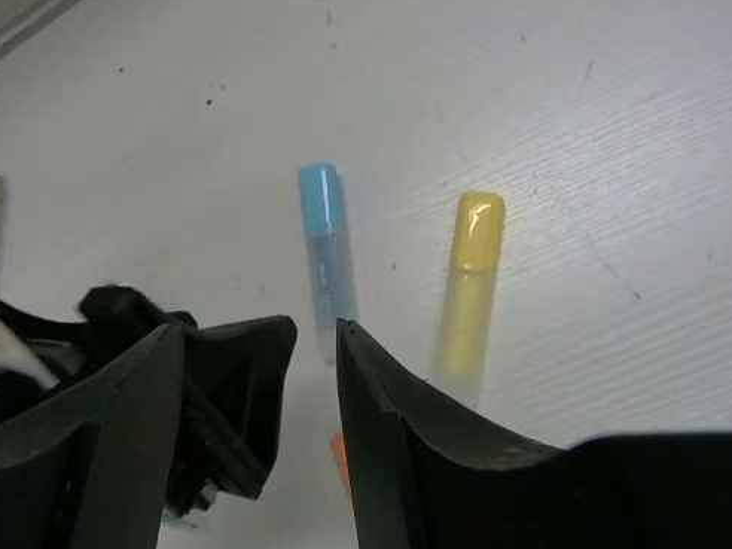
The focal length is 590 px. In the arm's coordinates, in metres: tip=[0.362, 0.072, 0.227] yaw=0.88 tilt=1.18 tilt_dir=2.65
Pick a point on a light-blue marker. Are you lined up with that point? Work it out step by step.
Light-blue marker: at (322, 194)
Where the gripper would land if it went straight down: (428, 377)
Offset right in the picture ≈ -0.051 m
Offset up in the picture ≈ 0.109 m
Picture right, in the arm's axes = (cos(yaw), sin(yaw)) = (cos(0.88), sin(0.88)) = (0.637, 0.771)
Picture up, in the arm's axes = (-sin(yaw), cos(yaw)) = (-0.771, 0.637)
Move = offset right × picture right + offset up × picture up = -0.051 × (0.637, 0.771) + 0.109 × (-0.771, 0.637) = (-0.117, 0.030) m
New position = tip + move = (0.362, 0.072) + (-0.117, 0.030) = (0.245, 0.102) m
Distance to move = √((-0.117)² + 0.030²) = 0.121 m
Lined up (within 0.02 m)? 0.121 ≥ 0.02, so no
